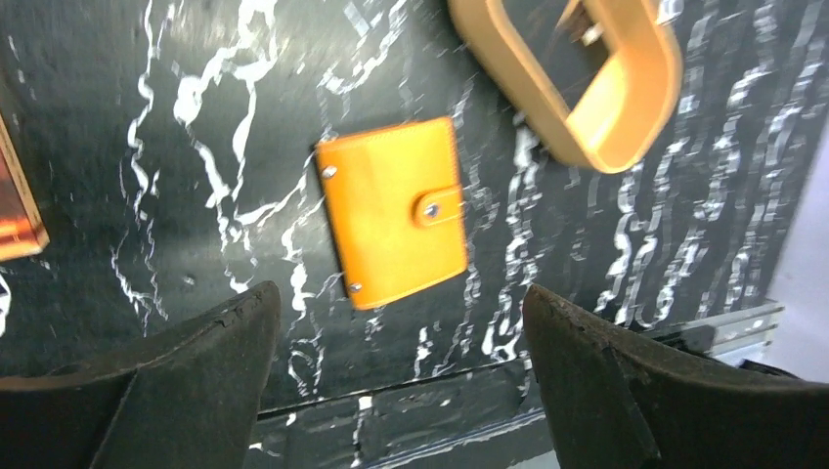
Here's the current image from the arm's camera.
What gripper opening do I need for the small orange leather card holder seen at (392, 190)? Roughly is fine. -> I'd put it at 8 centimeters.
